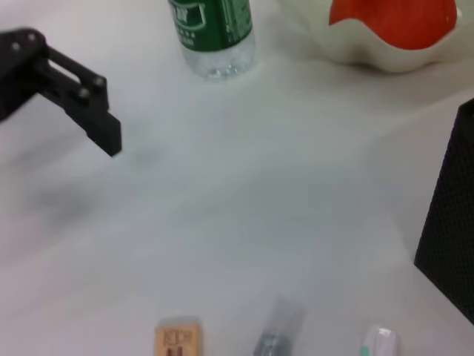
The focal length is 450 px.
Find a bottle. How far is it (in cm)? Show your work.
Position in the image: (215, 30)
Edges: (180, 41), (252, 31)
Span in pixels = √((252 − 180)² + (41 − 31)²) = 73 px
Actual span ≈ 5.5 cm
Depth = focal length × actual span / span in pixels = 450 × 5.5 / 73 = 33.9 cm
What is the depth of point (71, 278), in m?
0.260
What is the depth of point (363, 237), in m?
0.250
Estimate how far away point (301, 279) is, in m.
0.239
